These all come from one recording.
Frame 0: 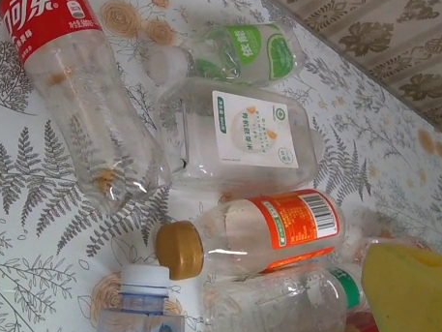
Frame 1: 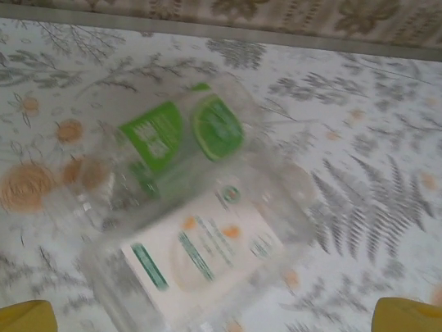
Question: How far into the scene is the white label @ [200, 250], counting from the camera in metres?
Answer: 0.196

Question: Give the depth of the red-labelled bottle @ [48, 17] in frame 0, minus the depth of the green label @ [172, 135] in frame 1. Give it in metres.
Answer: 0.035

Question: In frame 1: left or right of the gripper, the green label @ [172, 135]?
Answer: left

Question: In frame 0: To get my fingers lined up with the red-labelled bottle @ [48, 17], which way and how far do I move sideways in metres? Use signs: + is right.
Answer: -0.080

